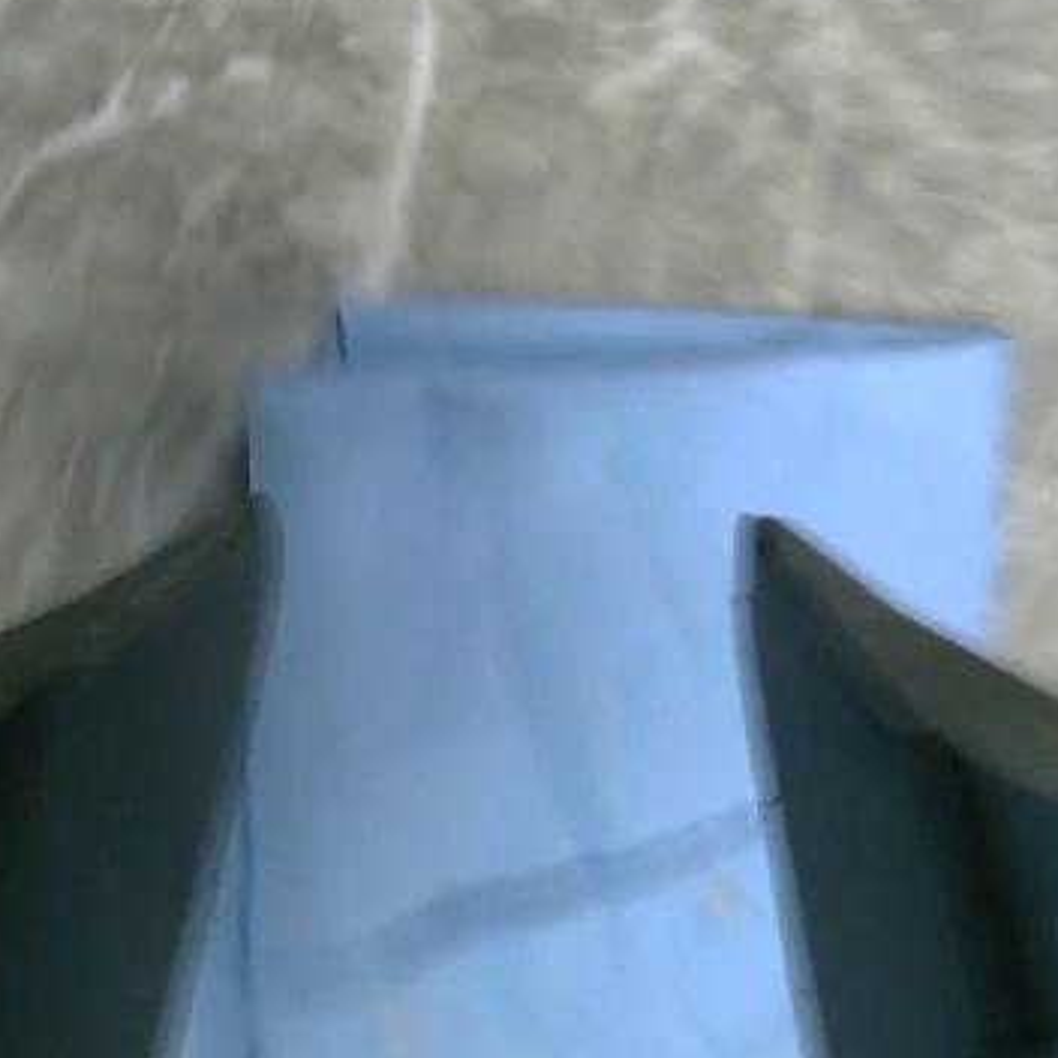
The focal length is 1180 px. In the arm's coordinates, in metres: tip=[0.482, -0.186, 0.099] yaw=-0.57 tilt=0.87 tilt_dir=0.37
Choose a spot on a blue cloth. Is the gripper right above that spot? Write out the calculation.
Blue cloth: at (515, 912)
Spot straight below the gripper: (267, 413)
Offset right in the image ≈ 0.043 m
Offset up in the image ≈ -0.109 m
Image right, in the arm's axes = (cos(yaw), sin(yaw)) = (cos(-0.57), sin(-0.57)) = (0.842, -0.540)
Image up, in the arm's axes = (-sin(yaw), cos(yaw)) = (0.540, 0.842)
Move = offset right × image right + offset up × image up = 0.043 × (0.842, -0.540) + (-0.109) × (0.540, 0.842) = (-0.023, -0.115) m
New position = tip + move = (0.482, -0.186) + (-0.023, -0.115) = (0.459, -0.301) m
Distance to move = √((-0.023)² + (-0.115)²) = 0.117 m
Lined up (within 0.02 m)? 0.117 ≥ 0.02, so no
